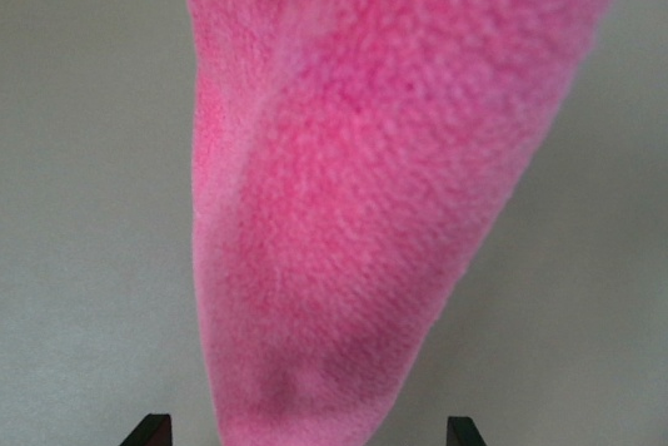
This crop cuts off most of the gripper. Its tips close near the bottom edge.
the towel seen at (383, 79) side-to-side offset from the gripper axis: 21 mm to the right
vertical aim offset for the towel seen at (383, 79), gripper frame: 107 mm up
